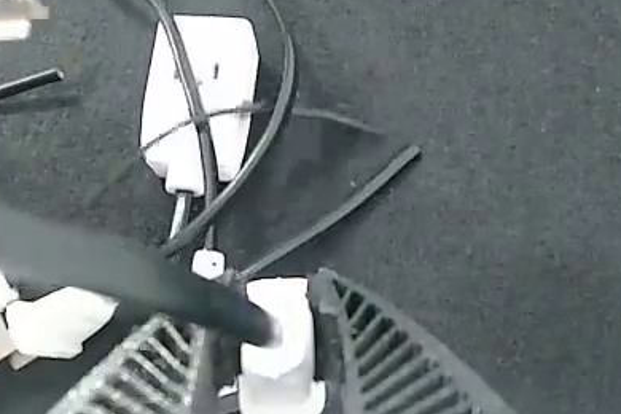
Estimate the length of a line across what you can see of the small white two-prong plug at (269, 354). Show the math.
Real size ≈ 1.2 cm
Edges: (240, 359), (314, 347)
Apparent size = √((314 − 240)² + (359 − 347)²) = 75 px
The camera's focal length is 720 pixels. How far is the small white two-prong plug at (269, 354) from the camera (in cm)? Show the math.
Distance from the camera = focal length × real size ÷ apparent size = 720 × 1.2 ÷ 75 = 11.5 cm
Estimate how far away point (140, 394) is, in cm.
9.7
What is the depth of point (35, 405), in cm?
20.4
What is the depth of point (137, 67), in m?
0.246
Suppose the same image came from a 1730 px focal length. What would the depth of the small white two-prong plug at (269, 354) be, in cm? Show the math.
Distance from the camera = focal length × real size ÷ apparent size = 1730 × 1.2 ÷ 75 = 27.7 cm
